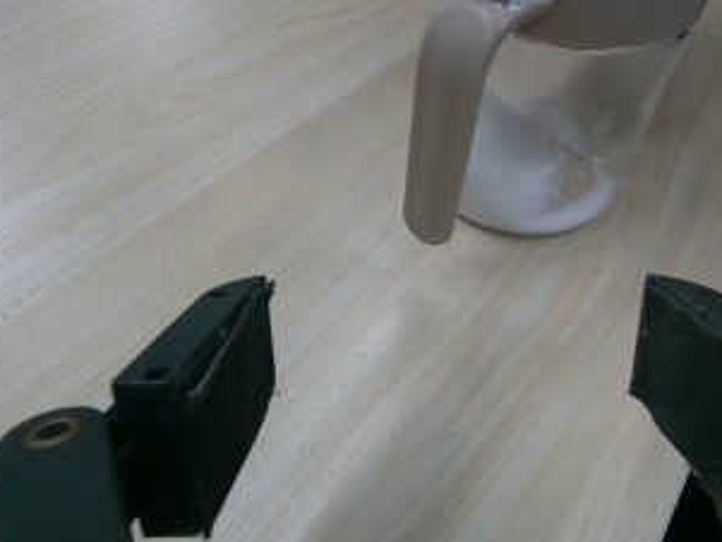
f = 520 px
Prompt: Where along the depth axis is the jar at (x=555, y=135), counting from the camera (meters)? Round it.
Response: roughly 0.16 m

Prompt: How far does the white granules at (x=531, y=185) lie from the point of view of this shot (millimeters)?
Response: roughly 188 mm

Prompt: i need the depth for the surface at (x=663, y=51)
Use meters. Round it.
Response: roughly 0.14 m

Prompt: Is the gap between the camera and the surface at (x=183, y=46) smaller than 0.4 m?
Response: yep

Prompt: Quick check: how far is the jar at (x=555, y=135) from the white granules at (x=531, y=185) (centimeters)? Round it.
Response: roughly 3 cm

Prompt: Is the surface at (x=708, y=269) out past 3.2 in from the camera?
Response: yep

